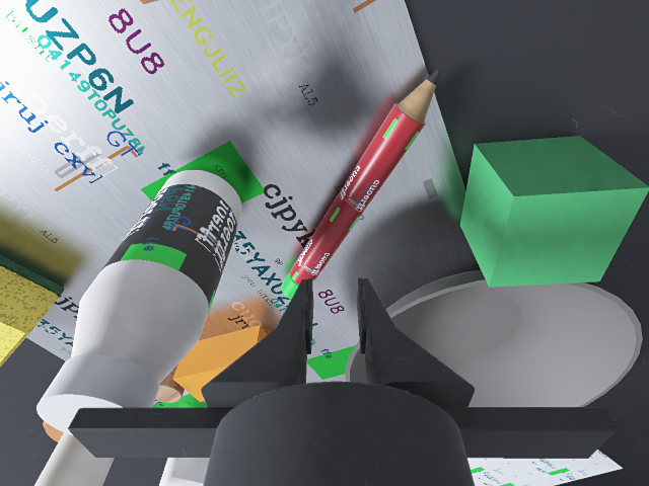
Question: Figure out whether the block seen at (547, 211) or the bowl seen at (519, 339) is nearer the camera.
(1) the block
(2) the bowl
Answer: (1)

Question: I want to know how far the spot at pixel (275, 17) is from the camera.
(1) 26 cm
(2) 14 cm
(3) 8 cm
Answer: (2)

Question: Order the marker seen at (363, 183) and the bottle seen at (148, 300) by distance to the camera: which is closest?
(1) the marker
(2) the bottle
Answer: (2)

